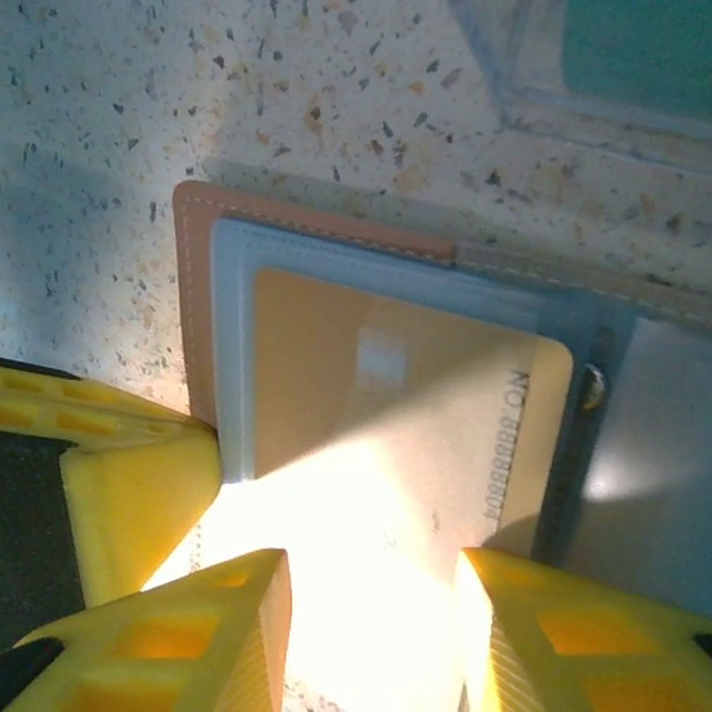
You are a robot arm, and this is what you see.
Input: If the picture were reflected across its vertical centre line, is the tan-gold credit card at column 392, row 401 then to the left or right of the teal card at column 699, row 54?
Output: Right.
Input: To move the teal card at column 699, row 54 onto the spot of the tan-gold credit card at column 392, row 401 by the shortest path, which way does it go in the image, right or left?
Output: Left.
